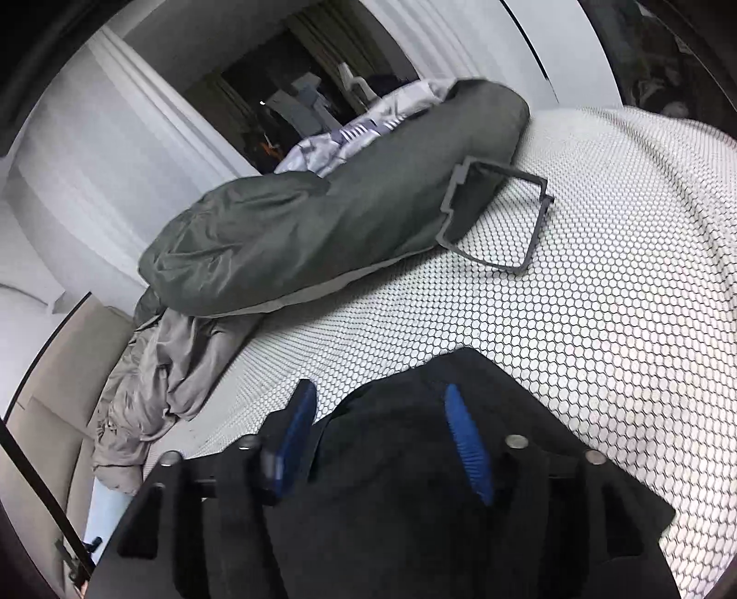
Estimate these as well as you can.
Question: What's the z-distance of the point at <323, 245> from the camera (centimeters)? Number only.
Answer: 33.3

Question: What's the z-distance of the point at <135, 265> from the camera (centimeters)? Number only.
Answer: 113.0

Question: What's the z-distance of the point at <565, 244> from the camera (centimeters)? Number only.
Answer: 24.2

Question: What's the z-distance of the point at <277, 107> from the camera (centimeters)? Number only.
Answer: 200.9

